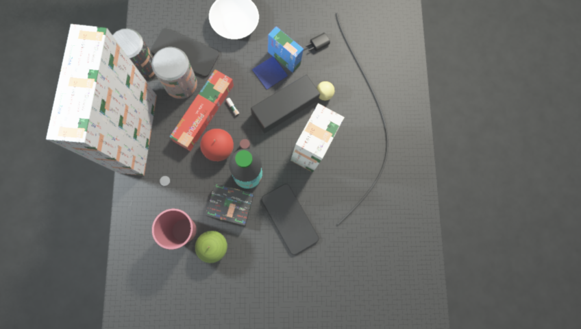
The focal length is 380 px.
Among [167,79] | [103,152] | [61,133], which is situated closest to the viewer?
[61,133]

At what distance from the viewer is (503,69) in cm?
179.9

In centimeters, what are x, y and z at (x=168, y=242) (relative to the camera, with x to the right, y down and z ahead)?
(-24.0, 15.4, 75.7)

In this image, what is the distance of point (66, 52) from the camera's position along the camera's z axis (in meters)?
0.587

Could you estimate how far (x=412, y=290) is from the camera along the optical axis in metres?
0.830

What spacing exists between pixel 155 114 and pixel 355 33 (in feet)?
1.687

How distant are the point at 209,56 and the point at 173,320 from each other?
1.922ft

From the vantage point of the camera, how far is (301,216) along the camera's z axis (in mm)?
837

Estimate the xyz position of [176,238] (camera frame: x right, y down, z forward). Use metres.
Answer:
(-0.243, 0.158, 0.814)

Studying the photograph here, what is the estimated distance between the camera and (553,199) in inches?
66.47

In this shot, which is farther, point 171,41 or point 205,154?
point 171,41

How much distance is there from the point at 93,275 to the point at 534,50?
2.199m

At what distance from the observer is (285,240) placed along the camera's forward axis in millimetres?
824

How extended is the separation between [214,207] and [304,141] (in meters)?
0.246

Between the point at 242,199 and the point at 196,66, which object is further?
the point at 196,66

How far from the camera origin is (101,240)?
1529 millimetres

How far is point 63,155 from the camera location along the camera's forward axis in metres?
1.585
